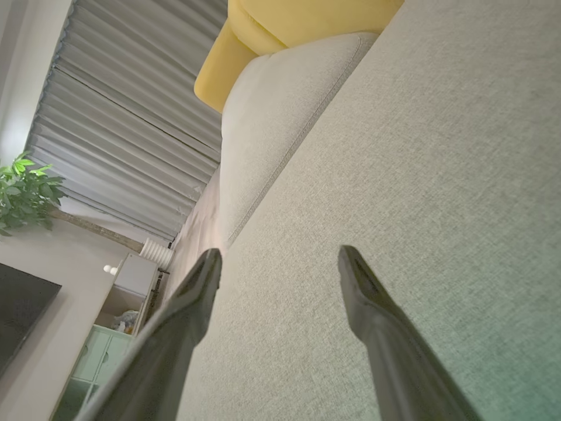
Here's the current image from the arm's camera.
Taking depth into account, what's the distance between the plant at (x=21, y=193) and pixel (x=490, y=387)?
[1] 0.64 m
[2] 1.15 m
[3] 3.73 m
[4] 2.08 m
[3]
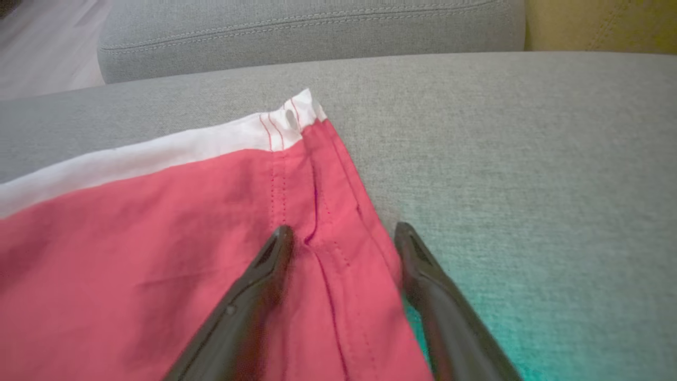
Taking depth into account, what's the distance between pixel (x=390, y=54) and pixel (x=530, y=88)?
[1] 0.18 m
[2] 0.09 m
[1]
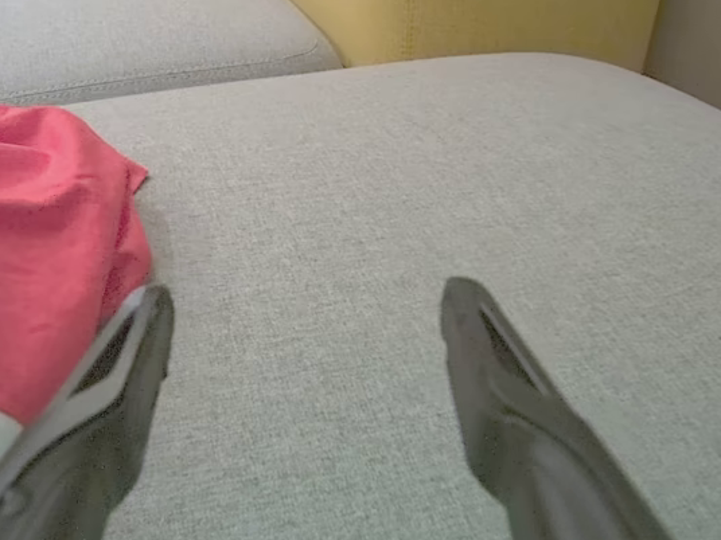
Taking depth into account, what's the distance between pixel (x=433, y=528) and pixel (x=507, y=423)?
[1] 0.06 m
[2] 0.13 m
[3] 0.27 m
[2]
